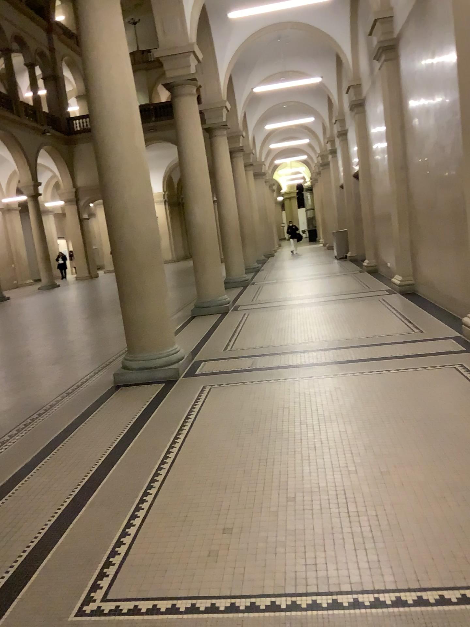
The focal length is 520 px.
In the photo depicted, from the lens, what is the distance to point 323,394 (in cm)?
435

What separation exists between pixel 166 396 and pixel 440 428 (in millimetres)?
2378

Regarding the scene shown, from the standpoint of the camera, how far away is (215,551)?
239 cm

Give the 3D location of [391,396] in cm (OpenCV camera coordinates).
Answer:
(124, 71, 410)

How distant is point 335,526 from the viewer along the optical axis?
97.4 inches

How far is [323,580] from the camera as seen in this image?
2.12 metres

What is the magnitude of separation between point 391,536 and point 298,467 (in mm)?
839

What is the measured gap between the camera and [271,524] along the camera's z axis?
2557mm

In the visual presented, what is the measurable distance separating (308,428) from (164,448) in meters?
1.02

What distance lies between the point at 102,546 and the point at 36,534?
1.40ft

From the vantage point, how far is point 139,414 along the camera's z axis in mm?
4379

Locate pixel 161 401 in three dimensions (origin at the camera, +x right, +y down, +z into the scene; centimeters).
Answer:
(-64, 84, 463)

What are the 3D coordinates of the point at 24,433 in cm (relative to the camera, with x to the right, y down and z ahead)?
(-172, 104, 428)

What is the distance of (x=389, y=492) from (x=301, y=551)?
2.14ft

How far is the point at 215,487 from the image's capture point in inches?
118

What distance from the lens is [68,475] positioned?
11.1 feet

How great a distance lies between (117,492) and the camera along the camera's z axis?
3072 mm
